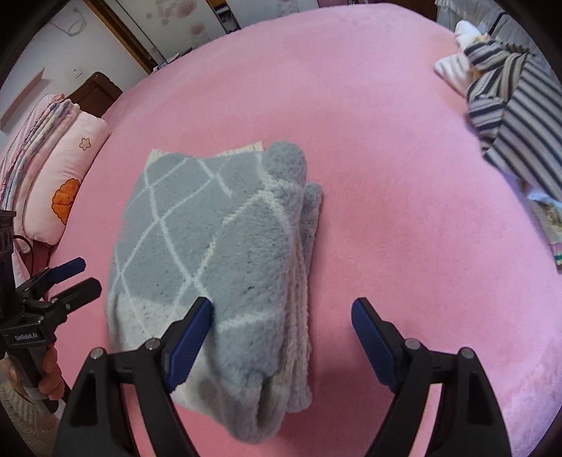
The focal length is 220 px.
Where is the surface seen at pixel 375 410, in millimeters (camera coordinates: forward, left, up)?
(116, -73, -130)

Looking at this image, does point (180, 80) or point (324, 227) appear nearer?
point (324, 227)

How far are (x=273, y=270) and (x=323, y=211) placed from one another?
0.10m

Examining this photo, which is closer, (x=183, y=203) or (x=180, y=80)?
(x=183, y=203)

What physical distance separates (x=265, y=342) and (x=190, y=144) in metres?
0.33

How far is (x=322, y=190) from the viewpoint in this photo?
190 mm

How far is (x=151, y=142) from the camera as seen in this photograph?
38.4 cm

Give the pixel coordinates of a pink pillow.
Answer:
(67, 175)

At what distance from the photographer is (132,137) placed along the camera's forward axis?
0.47 m

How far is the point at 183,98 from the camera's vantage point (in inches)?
16.85

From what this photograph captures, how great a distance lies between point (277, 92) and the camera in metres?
0.29

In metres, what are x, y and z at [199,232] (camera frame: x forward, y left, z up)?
(0.153, 0.061, 0.008)

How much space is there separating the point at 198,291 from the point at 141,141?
1.656 ft

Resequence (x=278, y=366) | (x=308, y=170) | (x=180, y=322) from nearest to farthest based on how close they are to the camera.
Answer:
(x=180, y=322) → (x=278, y=366) → (x=308, y=170)

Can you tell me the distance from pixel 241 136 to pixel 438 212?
0.26m

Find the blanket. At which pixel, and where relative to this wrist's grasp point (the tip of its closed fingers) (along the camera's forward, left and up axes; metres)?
(234, 252), offset (-0.010, 0.028, 0.031)

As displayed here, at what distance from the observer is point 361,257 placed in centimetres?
16.4

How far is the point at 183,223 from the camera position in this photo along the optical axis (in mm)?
163

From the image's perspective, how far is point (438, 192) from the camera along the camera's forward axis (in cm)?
15.6
